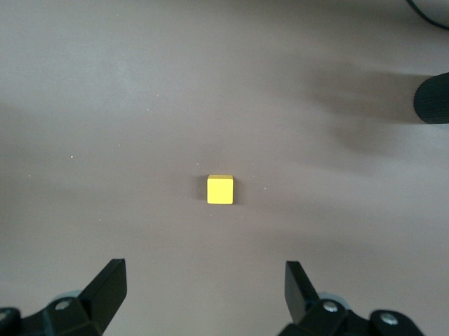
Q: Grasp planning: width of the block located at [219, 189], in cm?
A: 5.3 centimeters.
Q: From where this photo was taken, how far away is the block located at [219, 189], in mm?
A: 524 millimeters.
